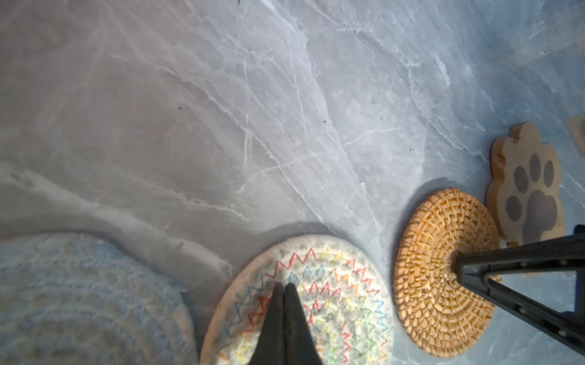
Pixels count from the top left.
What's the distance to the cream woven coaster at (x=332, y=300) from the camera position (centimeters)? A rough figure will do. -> 11
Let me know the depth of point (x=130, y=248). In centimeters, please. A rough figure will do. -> 8
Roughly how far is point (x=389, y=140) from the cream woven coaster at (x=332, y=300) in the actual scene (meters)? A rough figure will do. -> 0.10
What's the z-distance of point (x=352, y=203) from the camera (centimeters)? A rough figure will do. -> 12
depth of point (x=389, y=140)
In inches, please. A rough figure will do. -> 5
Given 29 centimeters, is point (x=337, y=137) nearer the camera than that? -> yes
